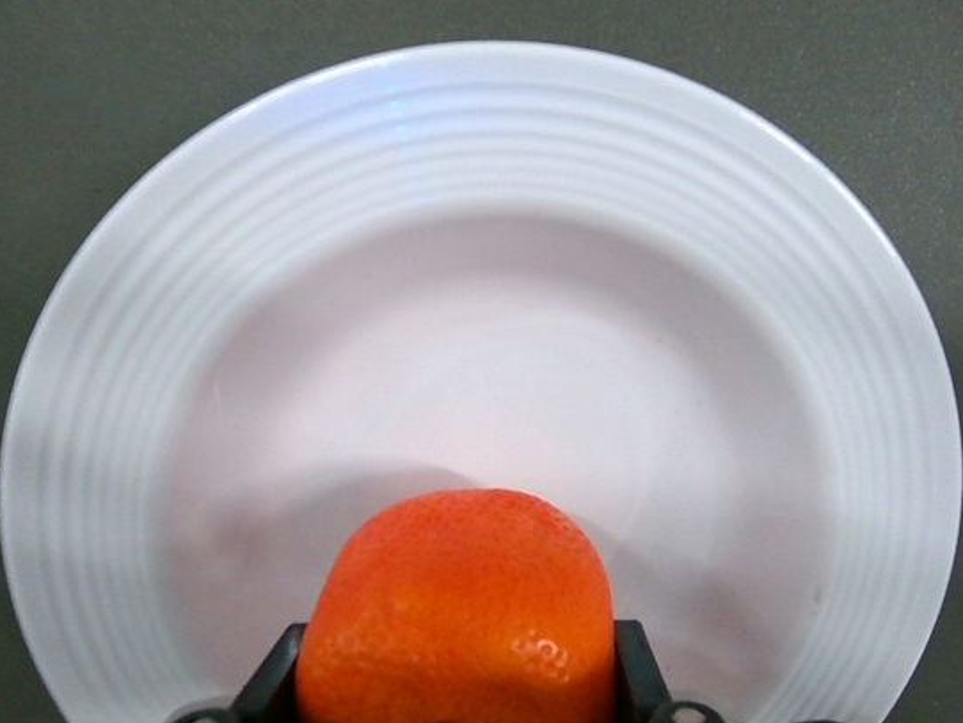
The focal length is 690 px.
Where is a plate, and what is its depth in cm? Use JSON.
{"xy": [150, 308], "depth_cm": 13.9}
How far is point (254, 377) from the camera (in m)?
0.157
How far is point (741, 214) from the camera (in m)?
0.145
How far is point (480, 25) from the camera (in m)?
0.159
